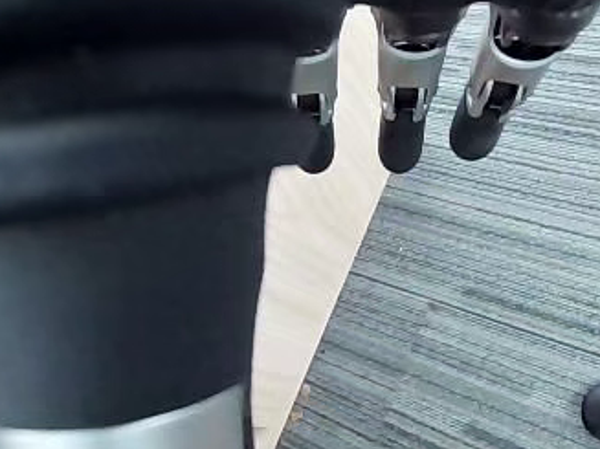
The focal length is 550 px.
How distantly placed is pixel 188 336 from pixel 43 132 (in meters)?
0.023

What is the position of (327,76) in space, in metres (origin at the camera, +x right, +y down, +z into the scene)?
(0.007, -0.036, 0.143)

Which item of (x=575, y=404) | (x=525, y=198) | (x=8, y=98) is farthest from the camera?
(x=525, y=198)

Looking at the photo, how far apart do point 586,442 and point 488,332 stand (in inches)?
5.86

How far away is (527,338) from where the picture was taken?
58.5cm

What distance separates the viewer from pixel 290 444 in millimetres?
657

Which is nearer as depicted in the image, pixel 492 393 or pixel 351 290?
pixel 492 393

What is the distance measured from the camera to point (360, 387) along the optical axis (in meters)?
0.646

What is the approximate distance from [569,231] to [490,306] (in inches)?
4.66

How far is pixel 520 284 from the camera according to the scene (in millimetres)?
610

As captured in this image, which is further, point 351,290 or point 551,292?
point 351,290

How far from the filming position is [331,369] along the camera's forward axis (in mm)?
670

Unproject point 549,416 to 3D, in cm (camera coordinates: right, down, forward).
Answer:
(26.0, 20.0, 54.6)

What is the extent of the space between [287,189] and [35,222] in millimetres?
477

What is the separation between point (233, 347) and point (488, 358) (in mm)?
591

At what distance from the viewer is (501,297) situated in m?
0.613

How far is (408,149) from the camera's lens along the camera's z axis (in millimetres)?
201

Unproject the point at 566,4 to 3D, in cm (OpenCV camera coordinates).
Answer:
(4.2, -3.4, 9.2)

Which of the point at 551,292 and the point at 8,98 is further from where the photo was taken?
the point at 551,292

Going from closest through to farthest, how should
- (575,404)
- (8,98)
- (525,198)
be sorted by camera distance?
(8,98)
(575,404)
(525,198)

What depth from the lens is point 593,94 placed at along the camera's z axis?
65.1cm

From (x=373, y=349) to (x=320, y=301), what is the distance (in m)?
0.087

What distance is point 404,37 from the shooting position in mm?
142
